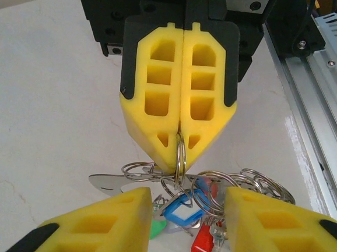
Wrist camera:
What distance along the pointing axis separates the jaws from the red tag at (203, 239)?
Approx. 0.091 meters.

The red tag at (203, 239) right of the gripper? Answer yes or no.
Yes

